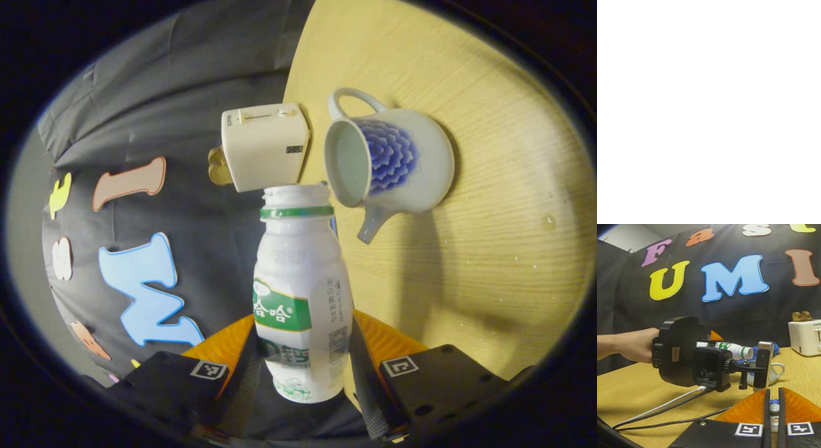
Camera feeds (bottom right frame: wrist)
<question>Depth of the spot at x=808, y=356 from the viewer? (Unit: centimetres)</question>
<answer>45.7 cm</answer>
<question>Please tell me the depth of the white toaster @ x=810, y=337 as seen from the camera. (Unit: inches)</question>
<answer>17.2 in</answer>
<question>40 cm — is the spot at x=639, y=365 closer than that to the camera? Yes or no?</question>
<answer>No</answer>
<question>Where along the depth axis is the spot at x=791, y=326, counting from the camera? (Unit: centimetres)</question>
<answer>59.7 cm</answer>
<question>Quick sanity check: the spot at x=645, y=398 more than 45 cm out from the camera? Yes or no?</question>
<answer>No</answer>
